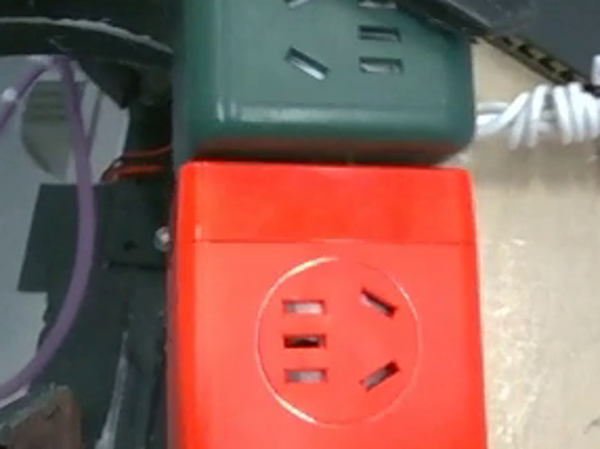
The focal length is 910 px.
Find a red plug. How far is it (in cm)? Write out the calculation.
Location: (326, 336)
Opposite edges: (168, 319), (479, 319)
Size in pixels = 479 − 168 = 311 px
Real size ≈ 5.9 cm
Depth = focal length × real size / size in pixels = 910 × 5.9 / 311 = 17.3 cm
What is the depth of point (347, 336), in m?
0.17
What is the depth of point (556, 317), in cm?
46.9
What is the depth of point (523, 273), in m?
0.48
